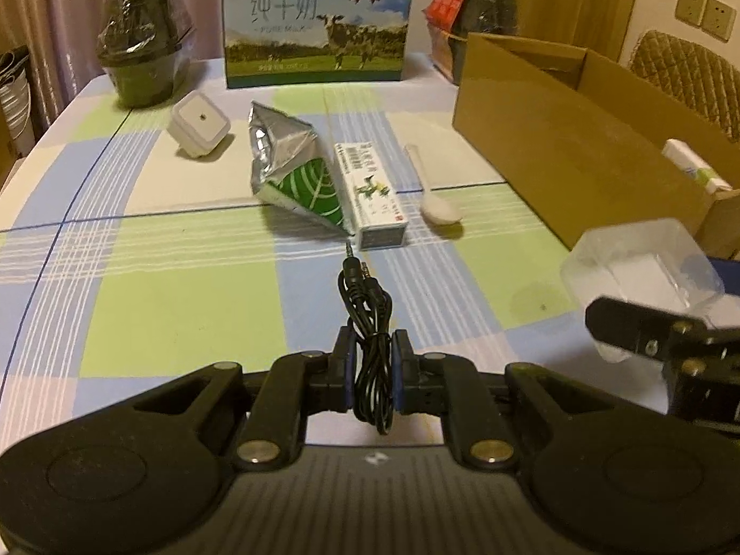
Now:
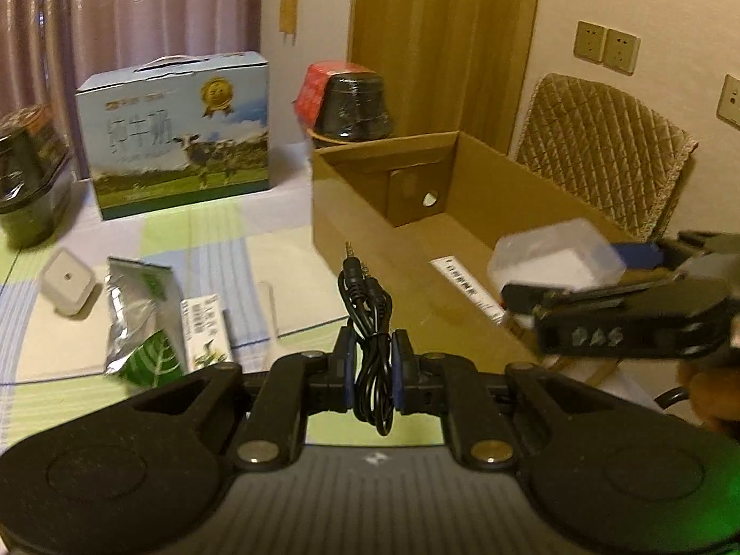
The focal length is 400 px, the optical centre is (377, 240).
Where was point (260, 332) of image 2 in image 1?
[411, 184]
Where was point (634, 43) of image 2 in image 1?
[731, 13]
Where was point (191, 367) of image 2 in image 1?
[353, 196]
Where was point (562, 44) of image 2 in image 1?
[665, 5]
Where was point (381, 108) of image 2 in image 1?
[515, 20]
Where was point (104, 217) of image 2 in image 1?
[230, 86]
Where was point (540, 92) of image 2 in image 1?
[642, 45]
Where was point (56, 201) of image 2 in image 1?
[178, 67]
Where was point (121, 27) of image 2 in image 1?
out of view
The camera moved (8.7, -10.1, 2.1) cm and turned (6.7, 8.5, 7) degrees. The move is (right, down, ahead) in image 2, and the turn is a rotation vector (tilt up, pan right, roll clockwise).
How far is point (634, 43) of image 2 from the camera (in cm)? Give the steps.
Match in image 1: (731, 13)
Lens distortion: too large to triangulate
Depth ~ 64.2 cm
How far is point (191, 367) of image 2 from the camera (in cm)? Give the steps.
Match in image 1: (353, 196)
Lens distortion: too large to triangulate
Depth ~ 30.0 cm
